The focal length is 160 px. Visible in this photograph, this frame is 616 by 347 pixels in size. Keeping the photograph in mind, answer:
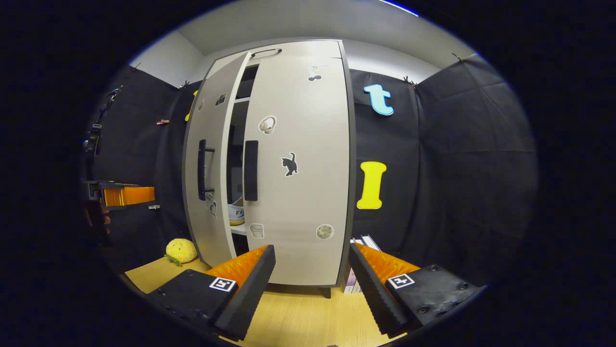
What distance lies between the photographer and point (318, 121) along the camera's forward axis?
0.340 metres

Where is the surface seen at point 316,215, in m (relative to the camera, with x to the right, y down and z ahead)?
(0.018, 0.101, 0.349)

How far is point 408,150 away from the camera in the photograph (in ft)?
2.781

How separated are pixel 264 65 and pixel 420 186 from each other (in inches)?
43.47

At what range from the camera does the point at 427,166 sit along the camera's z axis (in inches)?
30.35

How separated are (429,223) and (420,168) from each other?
16.40 inches

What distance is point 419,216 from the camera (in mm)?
787

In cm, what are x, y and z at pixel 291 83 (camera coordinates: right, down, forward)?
(-4.7, -28.9, 34.1)

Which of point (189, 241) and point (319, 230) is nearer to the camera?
point (319, 230)

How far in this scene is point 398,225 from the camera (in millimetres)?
871

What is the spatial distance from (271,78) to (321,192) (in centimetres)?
38.4

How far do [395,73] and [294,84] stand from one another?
1153 millimetres

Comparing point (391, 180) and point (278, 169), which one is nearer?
point (278, 169)

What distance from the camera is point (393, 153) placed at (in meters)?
0.854

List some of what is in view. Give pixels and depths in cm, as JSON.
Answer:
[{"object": "shoe", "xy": [237, 212], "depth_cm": 40.8}]

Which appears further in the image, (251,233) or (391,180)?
(391,180)

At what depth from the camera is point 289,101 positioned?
340 millimetres

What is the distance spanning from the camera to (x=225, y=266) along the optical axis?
8.7 centimetres
